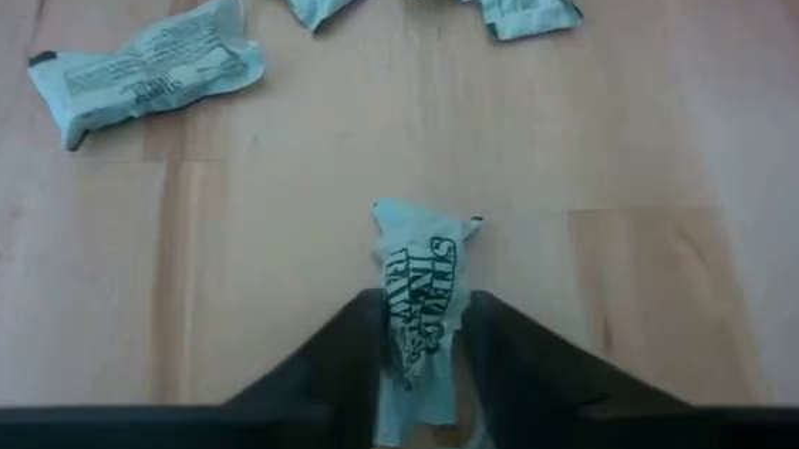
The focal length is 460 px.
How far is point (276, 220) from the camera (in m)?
0.114
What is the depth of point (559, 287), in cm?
11.4
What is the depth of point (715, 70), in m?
0.137
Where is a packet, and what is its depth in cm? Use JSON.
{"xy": [188, 60], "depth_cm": 11.9}
